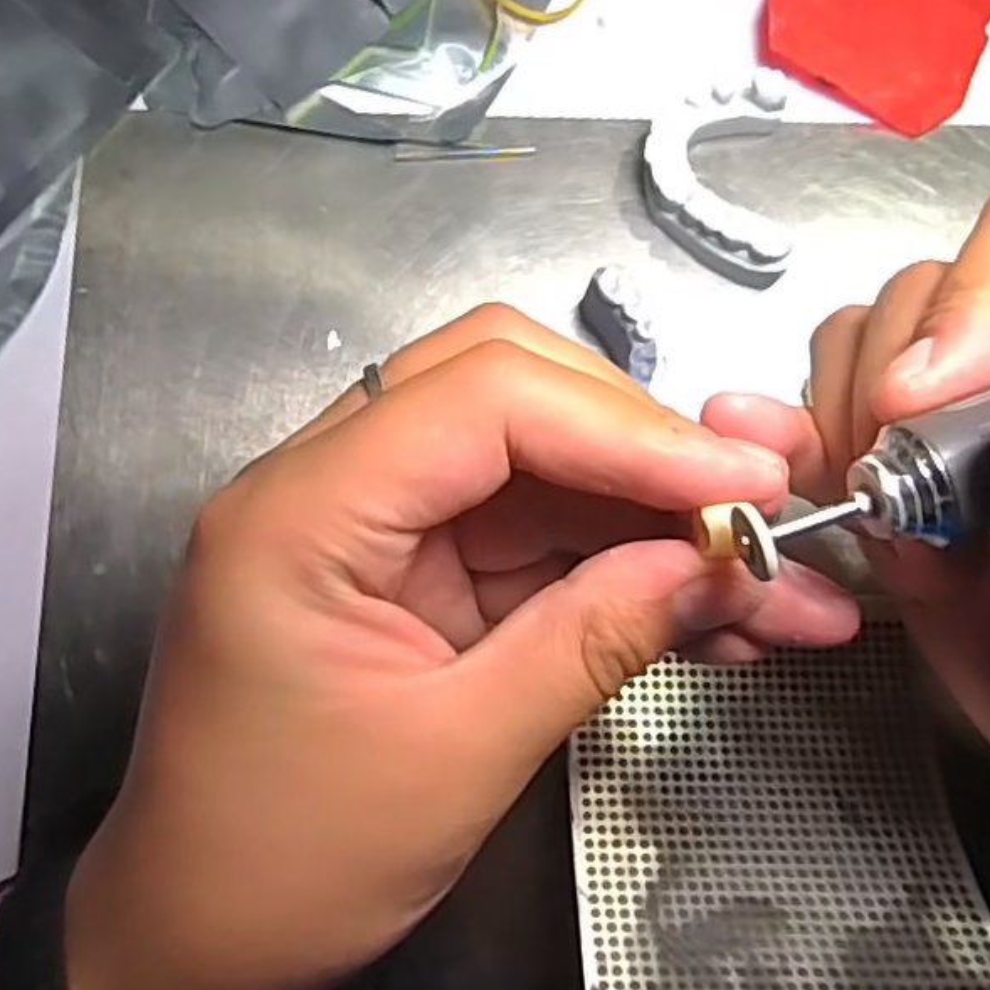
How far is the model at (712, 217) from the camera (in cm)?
29.3
